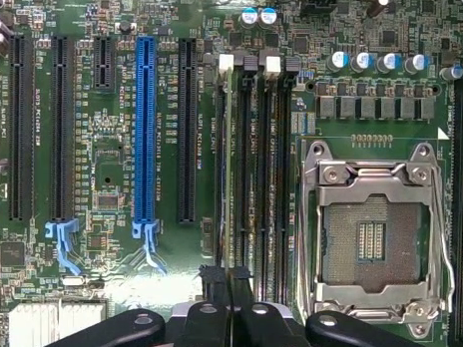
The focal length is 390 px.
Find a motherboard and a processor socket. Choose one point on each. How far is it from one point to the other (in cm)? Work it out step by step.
Motherboard: at (147, 124), depth ≈ 19.3 cm
Processor socket: at (371, 236), depth ≈ 20.2 cm
Difference across the image ≈ 12.8 cm
Depth difference = 20.2 − 19.3 = 0.9 cm
Straight-line distance = √(difference across the image² + depth difference²) = √(12.8² + 0.9²) = 12.8 cm
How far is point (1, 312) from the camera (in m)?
0.198
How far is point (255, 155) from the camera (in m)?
0.201
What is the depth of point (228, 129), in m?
0.197
